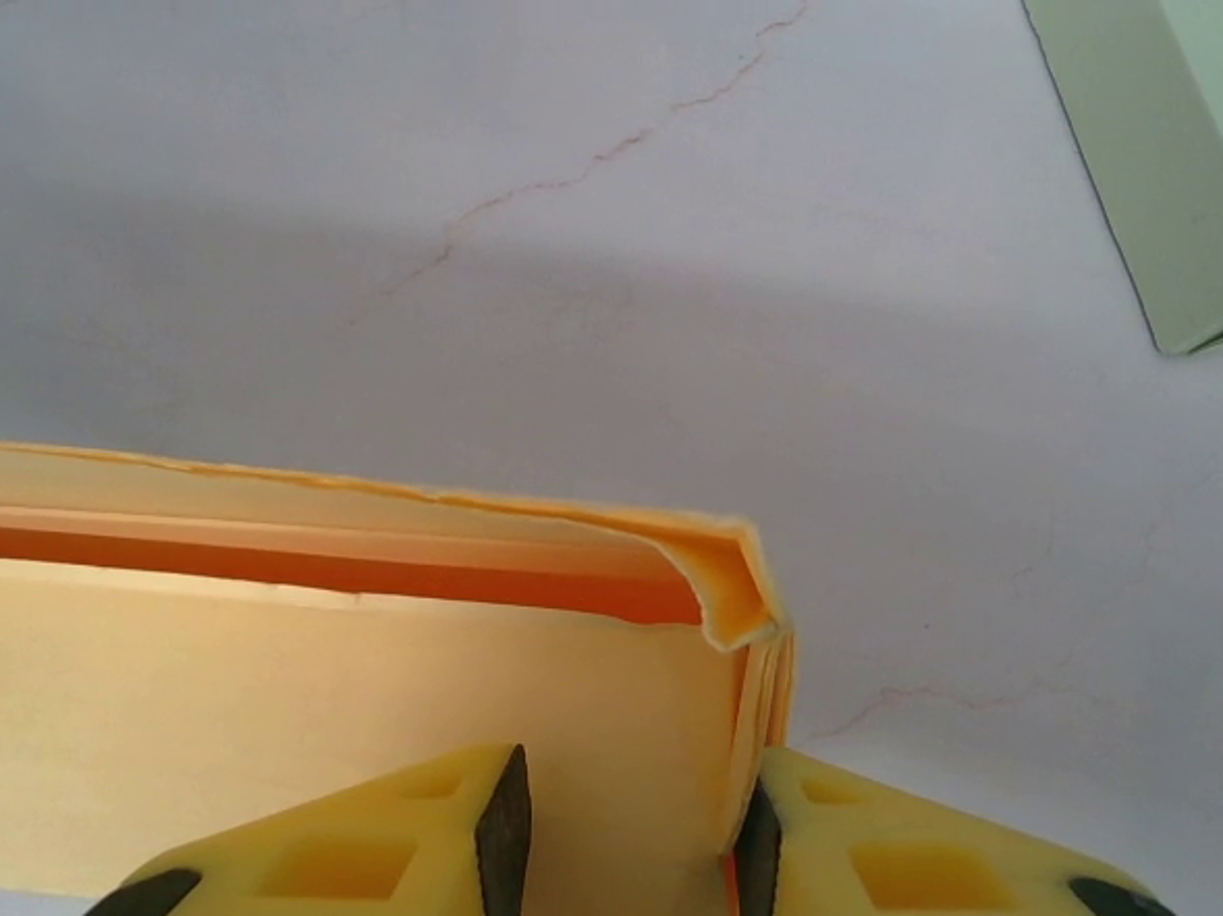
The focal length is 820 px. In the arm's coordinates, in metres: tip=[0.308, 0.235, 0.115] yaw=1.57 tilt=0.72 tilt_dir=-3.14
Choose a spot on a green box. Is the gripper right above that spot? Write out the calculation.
Green box: at (1174, 84)
Spot straight below the gripper: (630, 790)
Gap right in the image ≈ 0.130 m
Gap up in the image ≈ 0.154 m
Image right, in the arm's axes = (cos(yaw), sin(yaw)) = (cos(1.57), sin(1.57)) = (0.001, 1.000)
Image up, in the arm's axes = (-sin(yaw), cos(yaw)) = (-1.000, 0.001)
Move = gap right × image right + gap up × image up = 0.130 × (0.001, 1.000) + 0.154 × (-1.000, 0.001) = (-0.154, 0.130) m
Goal = tip + move = (0.308, 0.235) + (-0.154, 0.130) = (0.154, 0.365) m
Length of the move = √((-0.154)² + 0.130²) = 0.202 m
Lined up (within 0.02 m)? 0.202 ≥ 0.02, so no
